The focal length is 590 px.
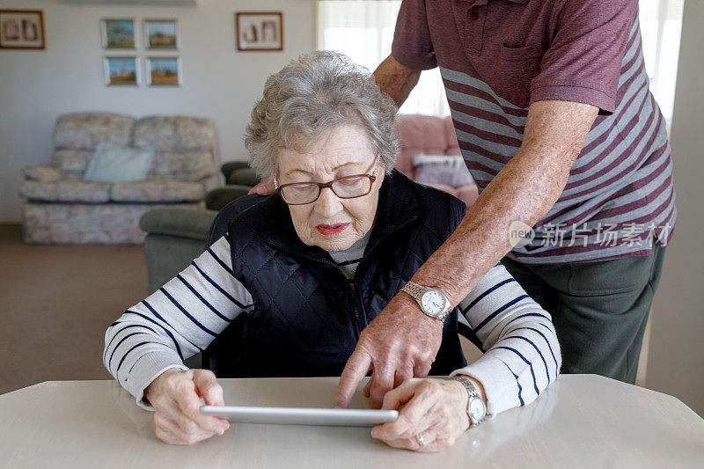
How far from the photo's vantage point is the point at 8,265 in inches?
193

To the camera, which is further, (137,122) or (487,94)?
(137,122)

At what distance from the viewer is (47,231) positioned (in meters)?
5.60

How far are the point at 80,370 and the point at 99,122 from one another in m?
4.05

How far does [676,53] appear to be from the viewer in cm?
570

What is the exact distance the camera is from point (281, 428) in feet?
2.74

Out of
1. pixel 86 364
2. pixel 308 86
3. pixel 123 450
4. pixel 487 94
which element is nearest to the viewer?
pixel 123 450

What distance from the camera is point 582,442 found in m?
0.81

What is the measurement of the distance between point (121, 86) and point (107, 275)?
283cm

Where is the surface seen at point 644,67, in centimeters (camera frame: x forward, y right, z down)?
(133, 66, -38)

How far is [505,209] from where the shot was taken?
939mm

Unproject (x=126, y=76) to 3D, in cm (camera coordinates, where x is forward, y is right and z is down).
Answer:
(651, -250, -175)

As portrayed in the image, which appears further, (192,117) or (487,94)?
(192,117)

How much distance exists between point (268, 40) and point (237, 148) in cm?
124

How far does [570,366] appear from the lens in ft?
4.82

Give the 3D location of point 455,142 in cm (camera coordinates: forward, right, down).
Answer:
(564, 99, -88)

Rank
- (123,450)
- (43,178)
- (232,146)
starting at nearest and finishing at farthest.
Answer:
(123,450) → (43,178) → (232,146)

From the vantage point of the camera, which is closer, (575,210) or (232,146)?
(575,210)

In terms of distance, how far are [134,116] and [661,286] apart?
19.5 ft

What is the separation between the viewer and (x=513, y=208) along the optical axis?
3.09ft

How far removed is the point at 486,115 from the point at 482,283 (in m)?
0.44

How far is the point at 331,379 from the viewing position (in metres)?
1.00

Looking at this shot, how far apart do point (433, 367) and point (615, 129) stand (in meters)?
0.64
